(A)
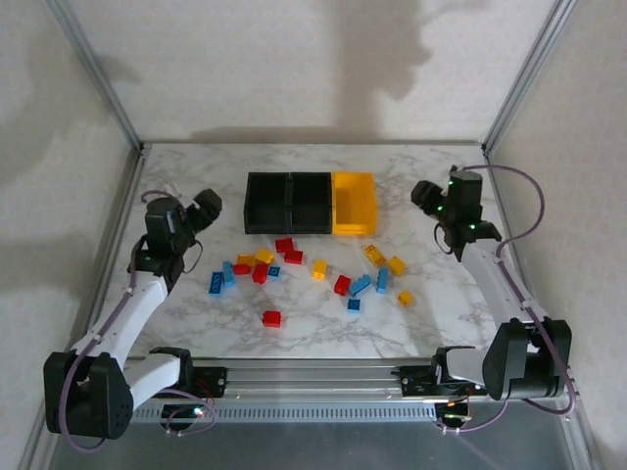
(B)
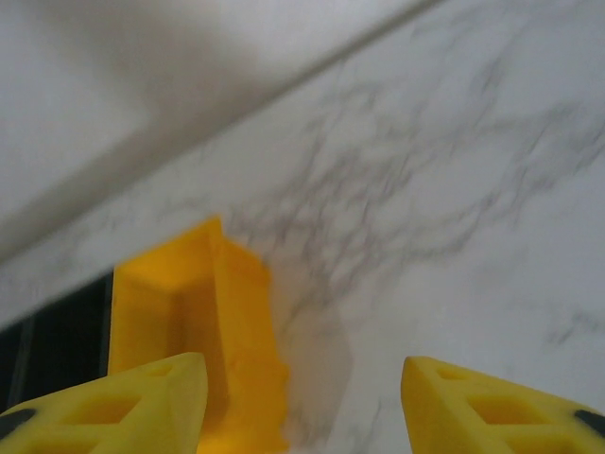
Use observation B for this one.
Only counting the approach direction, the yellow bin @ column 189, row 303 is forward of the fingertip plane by 246 millimeters.
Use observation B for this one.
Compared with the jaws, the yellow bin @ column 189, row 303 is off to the left.
